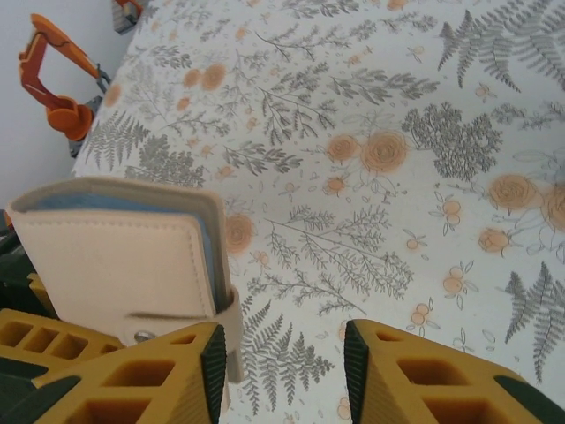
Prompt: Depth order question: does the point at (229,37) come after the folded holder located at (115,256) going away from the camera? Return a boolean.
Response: true

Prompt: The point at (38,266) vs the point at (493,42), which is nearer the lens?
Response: the point at (38,266)

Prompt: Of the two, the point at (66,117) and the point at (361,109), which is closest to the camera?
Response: the point at (361,109)

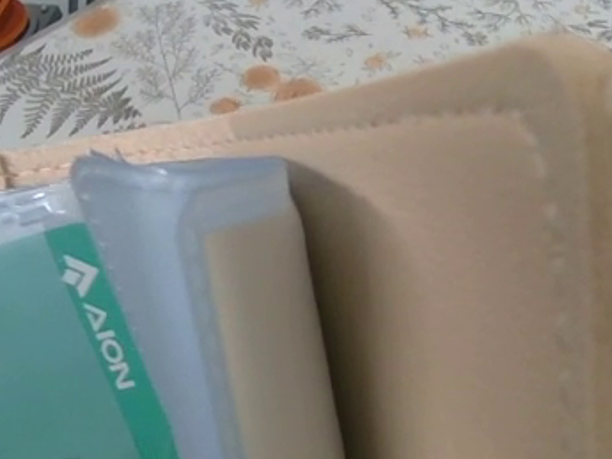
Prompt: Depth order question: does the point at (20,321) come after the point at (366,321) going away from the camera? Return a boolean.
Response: true

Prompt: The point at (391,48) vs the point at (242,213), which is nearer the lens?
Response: the point at (242,213)

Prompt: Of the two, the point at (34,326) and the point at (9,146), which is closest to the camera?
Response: the point at (34,326)

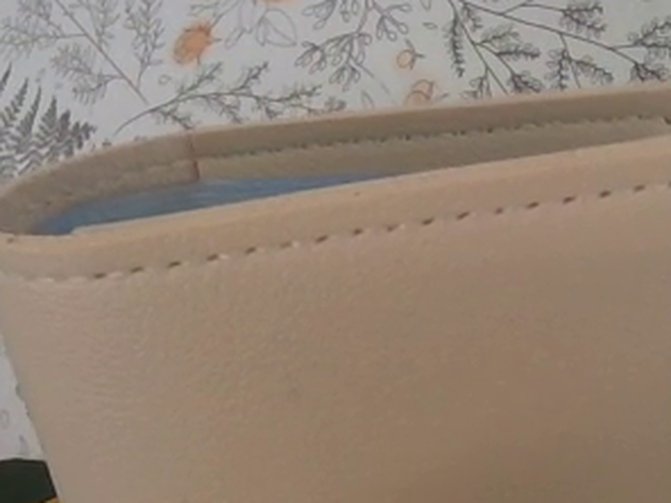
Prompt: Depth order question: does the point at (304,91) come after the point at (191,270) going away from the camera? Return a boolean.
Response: true

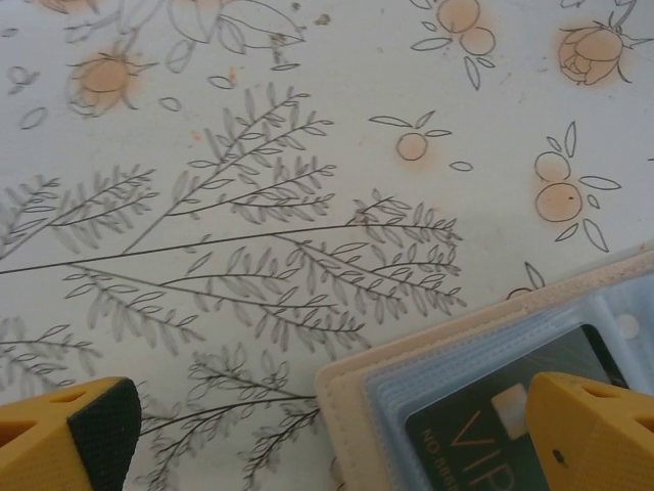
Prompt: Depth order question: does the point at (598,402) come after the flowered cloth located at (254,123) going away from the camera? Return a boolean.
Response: false

